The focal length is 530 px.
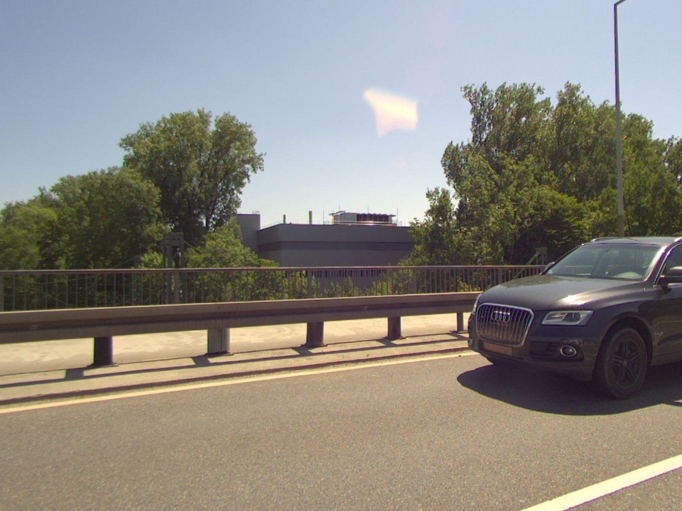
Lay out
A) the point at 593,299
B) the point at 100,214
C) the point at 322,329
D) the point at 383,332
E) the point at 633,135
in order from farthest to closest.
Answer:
the point at 100,214, the point at 633,135, the point at 322,329, the point at 383,332, the point at 593,299

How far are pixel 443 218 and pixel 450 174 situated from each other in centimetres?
2612

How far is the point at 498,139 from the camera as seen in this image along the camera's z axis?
221 ft

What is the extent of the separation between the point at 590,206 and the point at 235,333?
4480cm

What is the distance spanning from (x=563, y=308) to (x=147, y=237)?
81114 millimetres

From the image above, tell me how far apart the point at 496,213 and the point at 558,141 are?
25.1m

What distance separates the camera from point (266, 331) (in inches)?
326

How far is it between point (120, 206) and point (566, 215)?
61.8 metres

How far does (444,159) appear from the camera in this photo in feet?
253

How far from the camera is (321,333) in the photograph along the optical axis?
8049 millimetres

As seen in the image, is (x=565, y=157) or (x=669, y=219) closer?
(x=669, y=219)

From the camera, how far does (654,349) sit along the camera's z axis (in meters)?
5.46

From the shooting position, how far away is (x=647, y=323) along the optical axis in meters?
5.35

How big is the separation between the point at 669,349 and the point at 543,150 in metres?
64.3

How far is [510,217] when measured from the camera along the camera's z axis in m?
47.9

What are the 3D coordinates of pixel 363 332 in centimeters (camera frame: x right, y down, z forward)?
(36, 113, 809)

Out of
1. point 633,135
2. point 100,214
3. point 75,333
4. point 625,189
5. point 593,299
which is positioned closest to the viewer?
point 593,299

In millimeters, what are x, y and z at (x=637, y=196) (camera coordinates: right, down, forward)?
(25166, -4790, 43025)

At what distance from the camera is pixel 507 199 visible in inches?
1696

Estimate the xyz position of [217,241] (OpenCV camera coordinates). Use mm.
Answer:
(-13218, -1405, 57792)

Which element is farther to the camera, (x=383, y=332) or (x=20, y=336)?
(x=383, y=332)

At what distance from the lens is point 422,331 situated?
325 inches
